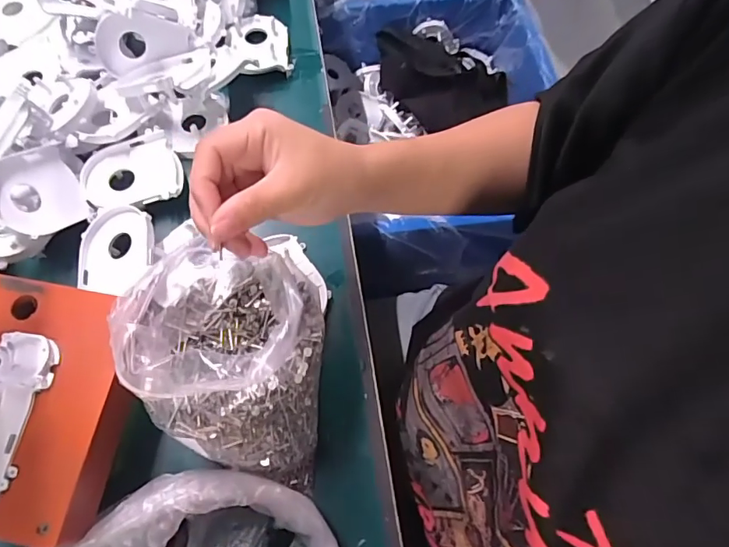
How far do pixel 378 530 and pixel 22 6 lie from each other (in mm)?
598

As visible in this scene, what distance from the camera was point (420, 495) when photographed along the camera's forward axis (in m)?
0.415

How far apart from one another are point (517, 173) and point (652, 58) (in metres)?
0.122

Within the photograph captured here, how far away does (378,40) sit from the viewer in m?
0.778

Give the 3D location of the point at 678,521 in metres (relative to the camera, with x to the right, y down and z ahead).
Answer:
(0.112, 0.089, 0.189)

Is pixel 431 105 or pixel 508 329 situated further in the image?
pixel 431 105

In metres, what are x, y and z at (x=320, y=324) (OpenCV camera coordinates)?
(-0.028, 0.032, 0.303)

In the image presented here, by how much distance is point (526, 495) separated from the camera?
0.236 m

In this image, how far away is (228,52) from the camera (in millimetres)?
444

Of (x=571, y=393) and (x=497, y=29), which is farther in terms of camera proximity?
(x=497, y=29)

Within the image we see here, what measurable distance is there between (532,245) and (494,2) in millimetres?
631

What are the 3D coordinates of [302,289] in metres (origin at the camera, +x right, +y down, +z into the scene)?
(-0.042, 0.010, 0.323)

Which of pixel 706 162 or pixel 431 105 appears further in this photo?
pixel 431 105

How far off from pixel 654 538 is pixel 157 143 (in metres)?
0.429

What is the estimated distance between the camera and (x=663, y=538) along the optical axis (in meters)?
0.191

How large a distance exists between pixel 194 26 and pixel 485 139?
0.985 ft

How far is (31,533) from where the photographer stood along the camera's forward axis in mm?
256

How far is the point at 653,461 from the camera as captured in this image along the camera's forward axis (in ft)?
0.647

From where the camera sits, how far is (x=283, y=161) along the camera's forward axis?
265 millimetres

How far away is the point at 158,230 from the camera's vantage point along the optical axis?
41.6cm

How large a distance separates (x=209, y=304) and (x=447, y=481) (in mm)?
222

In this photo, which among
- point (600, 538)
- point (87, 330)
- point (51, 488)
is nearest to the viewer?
point (600, 538)

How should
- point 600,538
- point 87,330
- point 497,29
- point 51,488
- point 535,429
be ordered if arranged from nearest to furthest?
point 600,538
point 535,429
point 51,488
point 87,330
point 497,29
